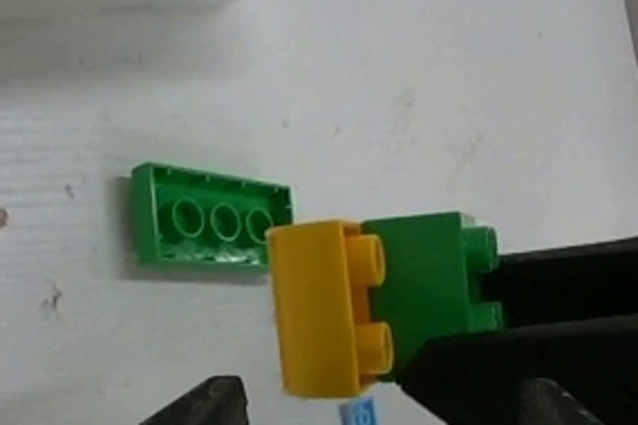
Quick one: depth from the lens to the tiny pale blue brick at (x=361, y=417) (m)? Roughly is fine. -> 0.35 m
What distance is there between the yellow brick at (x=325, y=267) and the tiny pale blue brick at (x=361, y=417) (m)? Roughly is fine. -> 0.20 m
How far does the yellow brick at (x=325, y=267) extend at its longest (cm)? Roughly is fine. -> 3 cm
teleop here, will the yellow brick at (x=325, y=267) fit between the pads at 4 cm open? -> yes
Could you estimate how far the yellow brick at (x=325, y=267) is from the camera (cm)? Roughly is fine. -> 16 cm
